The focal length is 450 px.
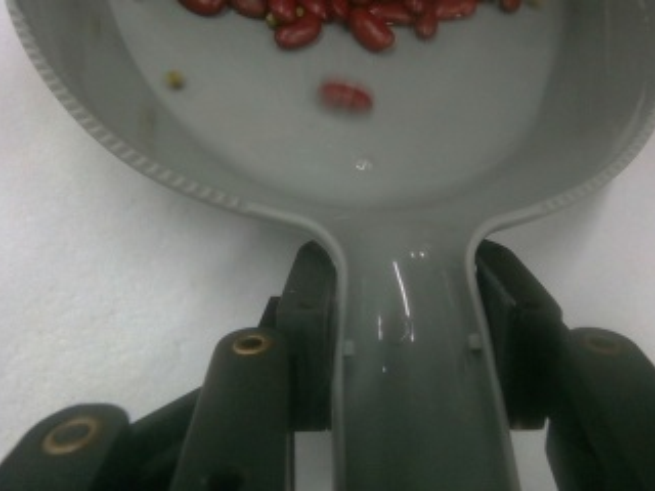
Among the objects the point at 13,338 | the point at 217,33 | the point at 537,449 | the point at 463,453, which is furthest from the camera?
the point at 217,33

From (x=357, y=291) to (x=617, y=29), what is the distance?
0.127 metres

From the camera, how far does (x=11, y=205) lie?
118 millimetres

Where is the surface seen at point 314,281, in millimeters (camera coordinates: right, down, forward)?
(-2, 7, 82)

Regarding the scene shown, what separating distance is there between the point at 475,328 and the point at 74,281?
95mm

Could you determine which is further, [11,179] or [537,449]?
[11,179]

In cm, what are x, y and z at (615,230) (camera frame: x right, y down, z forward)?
(9.0, -0.5, 13.2)

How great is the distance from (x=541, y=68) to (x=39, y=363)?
0.546 ft

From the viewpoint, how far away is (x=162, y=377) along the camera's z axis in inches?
4.19

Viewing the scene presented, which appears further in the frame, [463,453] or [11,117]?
[11,117]

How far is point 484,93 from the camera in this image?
13.3 cm

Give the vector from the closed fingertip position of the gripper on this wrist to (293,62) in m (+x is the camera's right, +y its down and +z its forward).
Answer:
(-0.027, -0.060, 0.015)

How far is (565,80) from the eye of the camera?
0.137 m

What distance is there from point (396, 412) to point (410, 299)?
0.070 ft

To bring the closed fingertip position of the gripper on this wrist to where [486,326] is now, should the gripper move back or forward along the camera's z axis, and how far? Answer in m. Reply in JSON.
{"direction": "back", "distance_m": 0.036}

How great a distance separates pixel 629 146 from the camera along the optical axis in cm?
9.6

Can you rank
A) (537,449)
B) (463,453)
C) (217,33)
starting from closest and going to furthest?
1. (463,453)
2. (537,449)
3. (217,33)

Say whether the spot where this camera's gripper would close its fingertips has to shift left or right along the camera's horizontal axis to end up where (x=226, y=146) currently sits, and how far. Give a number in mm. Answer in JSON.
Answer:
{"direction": "left", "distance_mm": 42}

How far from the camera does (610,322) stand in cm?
12.1

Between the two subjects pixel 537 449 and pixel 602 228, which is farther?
pixel 602 228

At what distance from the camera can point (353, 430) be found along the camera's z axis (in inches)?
2.78

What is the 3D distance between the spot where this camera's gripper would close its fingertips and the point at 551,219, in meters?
0.056

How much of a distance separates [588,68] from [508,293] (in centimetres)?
10.2

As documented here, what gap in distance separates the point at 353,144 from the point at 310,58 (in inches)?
1.38

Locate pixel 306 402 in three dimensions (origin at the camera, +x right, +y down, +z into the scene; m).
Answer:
(-0.003, 0.026, 0.073)

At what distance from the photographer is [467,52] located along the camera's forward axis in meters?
0.143

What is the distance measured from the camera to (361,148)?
112 mm
